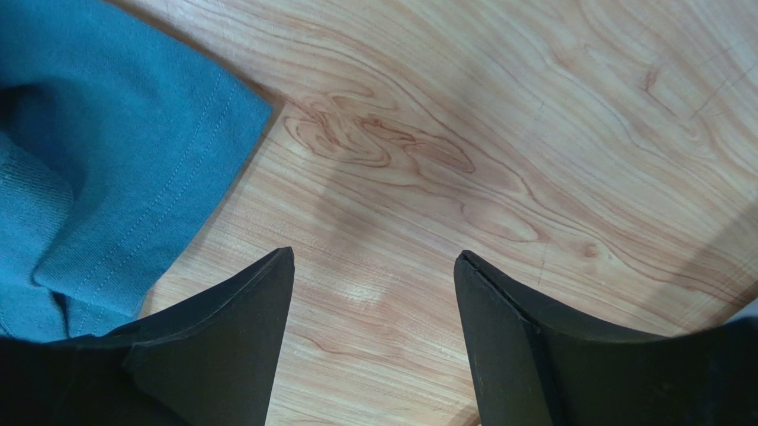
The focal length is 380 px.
What lateral correction lines the TCP up with the cloth seen at x=132, y=123?
1) 3.7 inches to the right
2) 3.7 inches to the left
2)

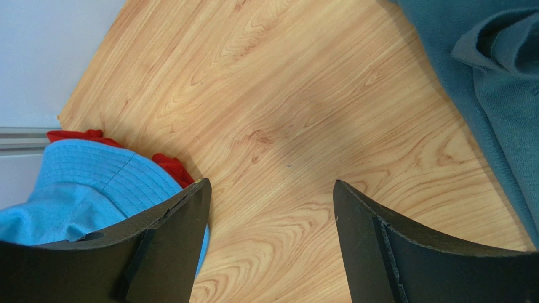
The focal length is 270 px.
What lateral correction lines the TCP up with the cloth seen at x=478, y=34?
1) 4.5 inches to the right
2) 4.5 inches to the left
1)

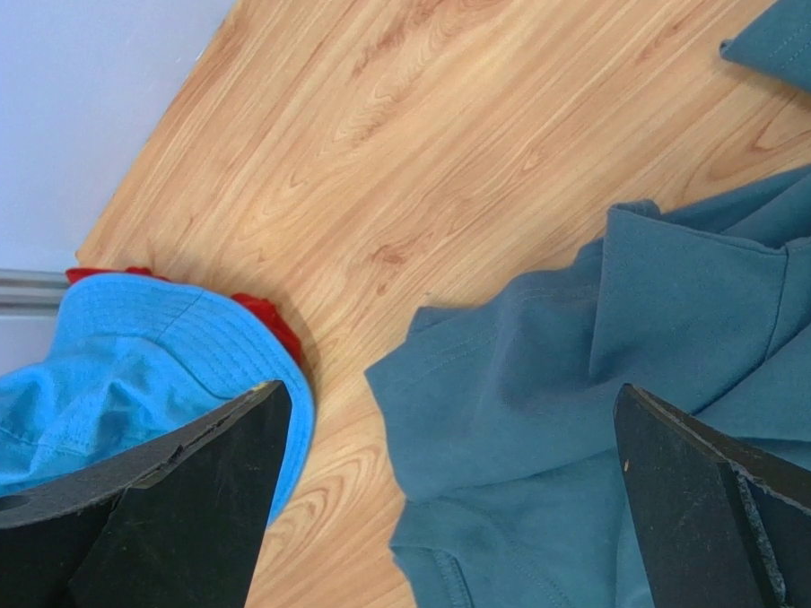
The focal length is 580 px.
What lateral correction lines the TCP up with the cloth seen at x=803, y=306?
1) 4.8 inches to the right
2) 4.8 inches to the left
1)

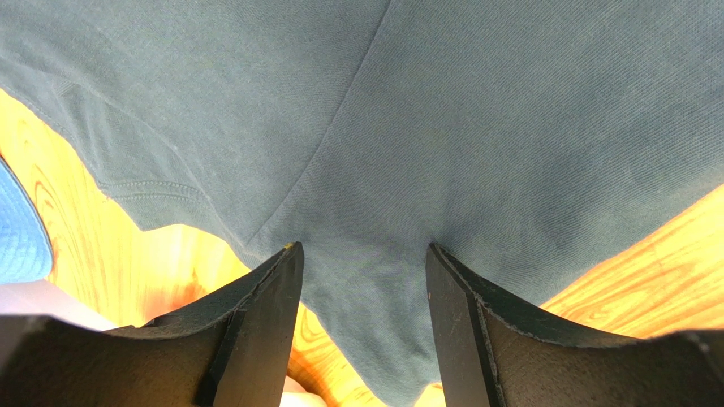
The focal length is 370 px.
What lateral correction lines the TCP up with the blue hat?
1) 11.4 inches to the right
2) 11.4 inches to the left
2)

